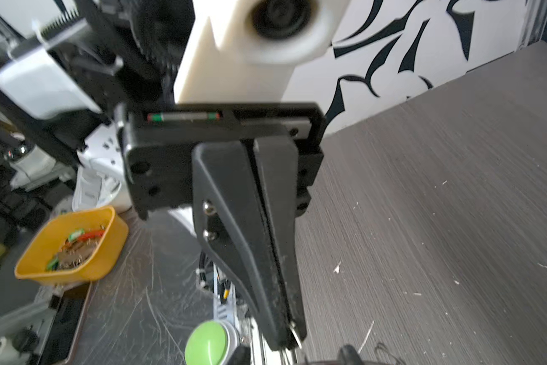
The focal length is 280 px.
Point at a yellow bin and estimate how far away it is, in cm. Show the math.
Position in the image: (85, 220)
Opposite edges: (20, 258), (126, 238)
Size in pixels = √((126 − 20)² + (258 − 238)²) = 108 px
Real size ≈ 25.6 cm
Distance = focal length × real size ÷ size in pixels = 280 × 25.6 ÷ 108 = 66.4 cm
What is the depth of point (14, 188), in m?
1.015
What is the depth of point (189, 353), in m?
0.439
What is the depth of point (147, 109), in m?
0.121
